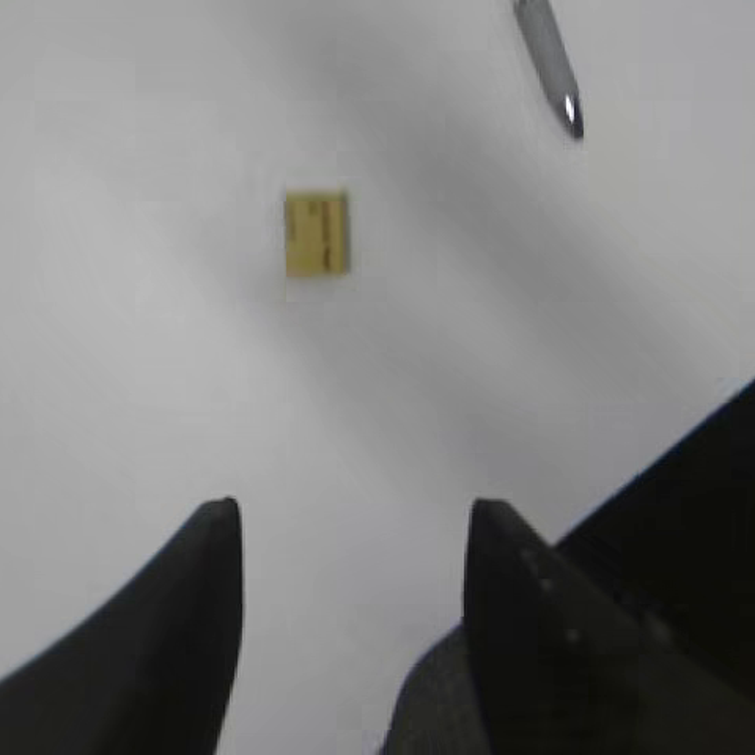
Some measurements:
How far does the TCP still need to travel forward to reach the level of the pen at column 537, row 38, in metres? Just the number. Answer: 0.188
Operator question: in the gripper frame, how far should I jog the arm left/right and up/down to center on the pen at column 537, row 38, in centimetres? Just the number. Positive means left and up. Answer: (-6.5, 7.7)
